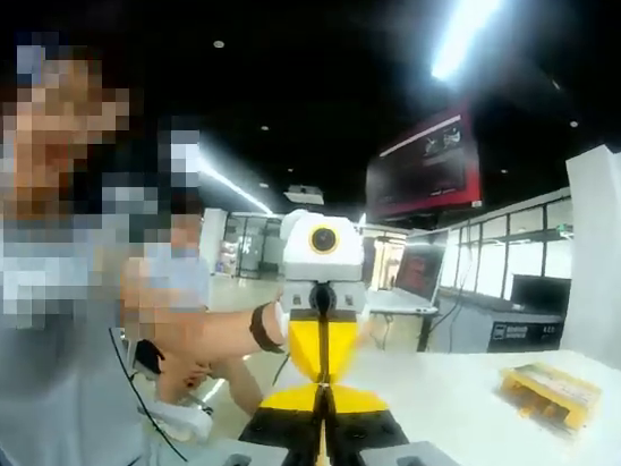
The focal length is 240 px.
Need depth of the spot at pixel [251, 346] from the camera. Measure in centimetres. About 29.6 centimetres
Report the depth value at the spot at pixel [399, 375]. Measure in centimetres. About 46.1 centimetres
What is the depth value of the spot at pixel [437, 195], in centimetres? About 66.6 centimetres
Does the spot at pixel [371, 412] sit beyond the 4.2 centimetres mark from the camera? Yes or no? Yes
